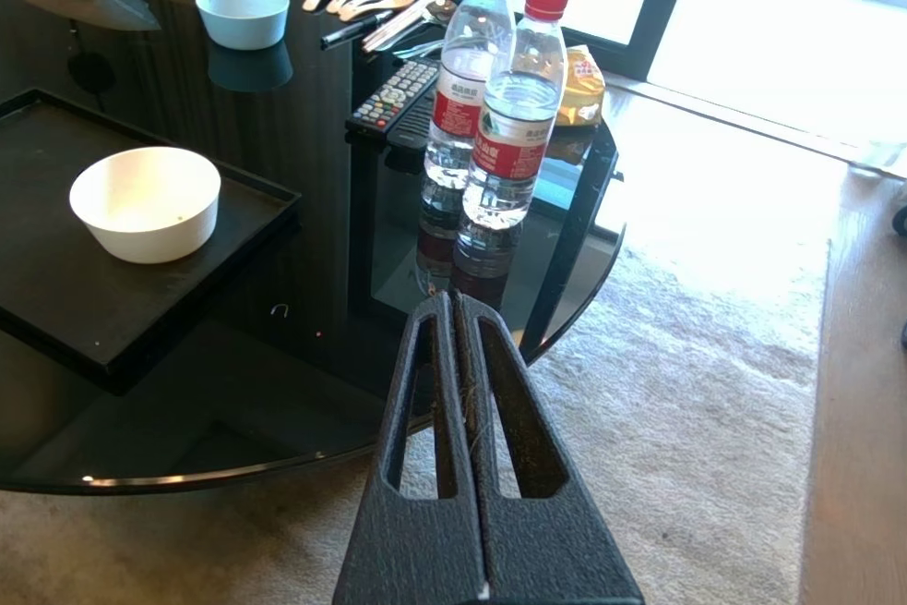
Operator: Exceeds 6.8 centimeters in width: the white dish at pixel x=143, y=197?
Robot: yes
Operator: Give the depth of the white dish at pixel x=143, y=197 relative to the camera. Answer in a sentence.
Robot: From where the picture was taken, the white dish at pixel x=143, y=197 is about 21.3 inches away.
